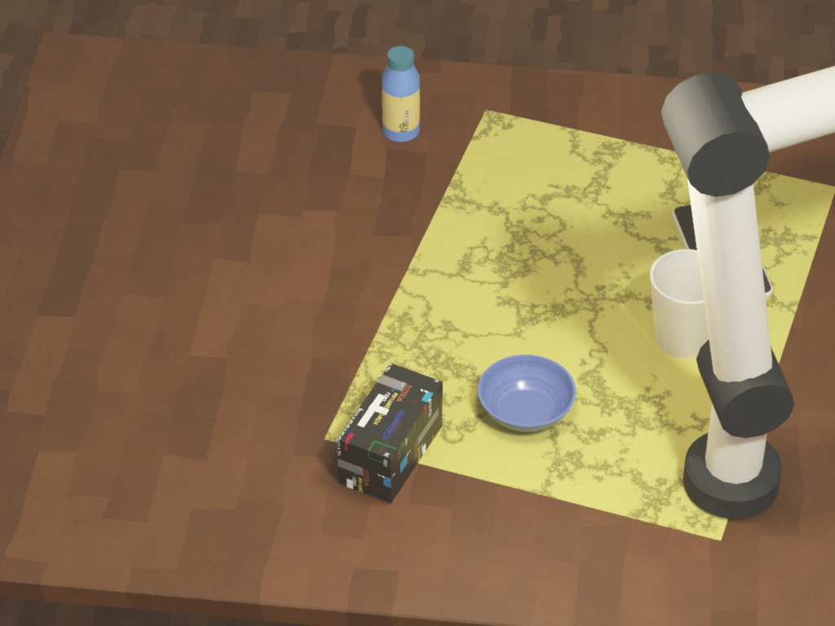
<question>depth of the bowl at (527, 392)
Answer in meters. Round it.</question>
<answer>About 2.6 meters</answer>
<question>what is distance of the cup at (678, 304) to the camera
Answer in meters. Round it.</question>
<answer>About 2.6 meters</answer>
<question>The surface at (713, 210) or the surface at (523, 18), farther from camera?</question>
<answer>The surface at (523, 18)</answer>
<question>Who's farther from the camera here, the surface at (419, 54) or the bottle at (400, 96)?</question>
<answer>The surface at (419, 54)</answer>
<question>Say which is nearer to the lens: the surface at (14, 72) or the surface at (410, 402).</question>
<answer>The surface at (410, 402)</answer>
<question>Estimate the camera's range to the box at (390, 433). Answer in meters. Round it.</question>
<answer>About 2.5 meters</answer>
<question>What distance separates the surface at (58, 181) from the camera? Answer in meters. Round it.</question>
<answer>About 2.8 meters</answer>
